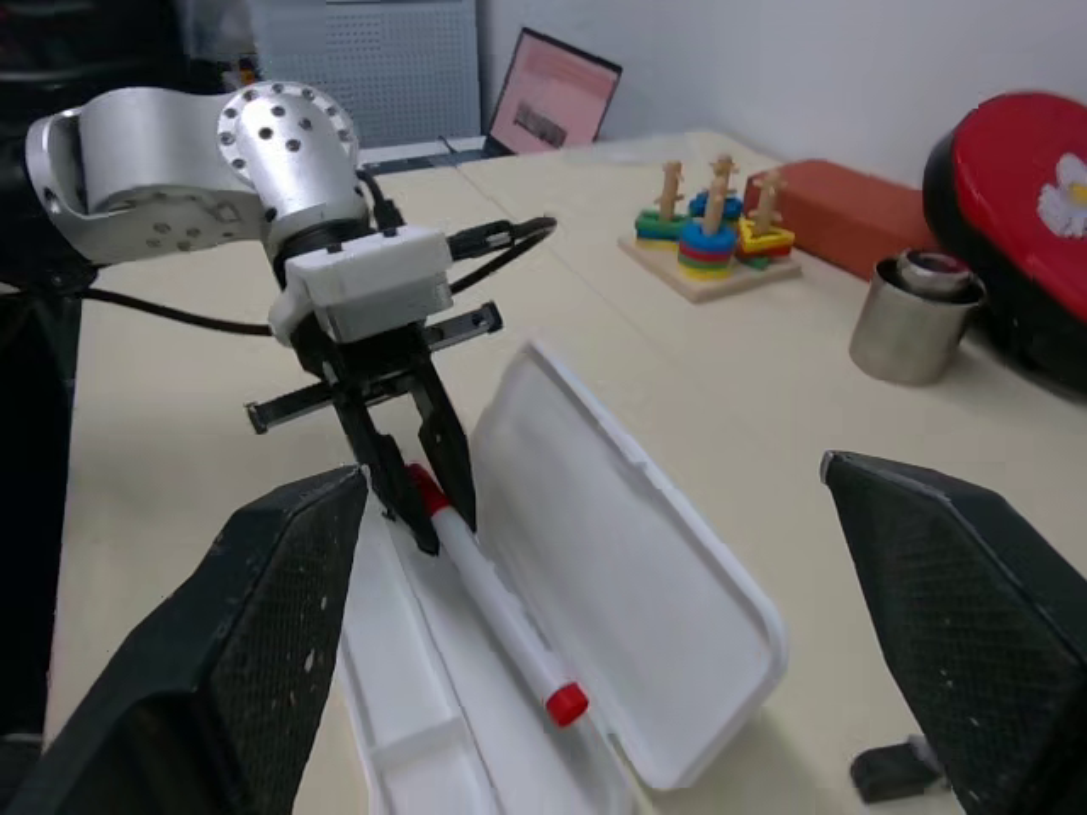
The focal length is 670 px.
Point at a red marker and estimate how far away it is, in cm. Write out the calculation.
Location: (537, 663)
Endpoints: (421, 495), (576, 718)
Apparent size = sqrt((576 - 421)^2 + (718 - 495)^2) = 272 px
Actual size ≈ 11.0 cm
Distance = focal length * actual size / apparent size = 670 * 11.0 / 272 = 27.1 cm
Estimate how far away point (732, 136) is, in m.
0.95
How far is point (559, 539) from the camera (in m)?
0.30
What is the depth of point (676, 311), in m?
0.56
